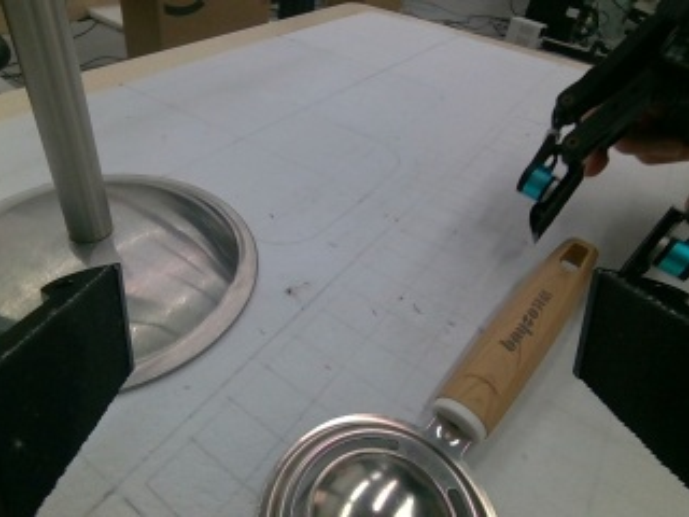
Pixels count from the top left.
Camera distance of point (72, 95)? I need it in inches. 6.2 inches.
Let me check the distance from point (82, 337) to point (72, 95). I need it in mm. 123 millimetres.
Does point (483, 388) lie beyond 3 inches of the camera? Yes.
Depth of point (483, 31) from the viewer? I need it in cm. 298.5 centimetres.
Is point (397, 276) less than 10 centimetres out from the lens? No.
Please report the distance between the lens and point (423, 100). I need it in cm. 41.3 centimetres.
